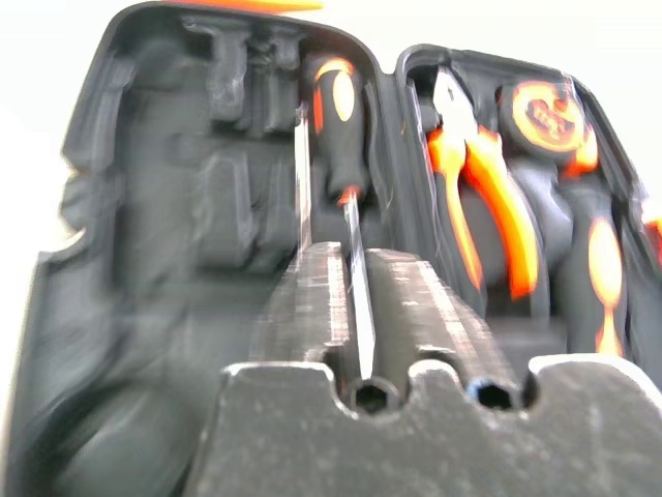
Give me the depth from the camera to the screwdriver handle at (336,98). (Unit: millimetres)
212 mm
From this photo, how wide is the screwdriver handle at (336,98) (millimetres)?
25 mm
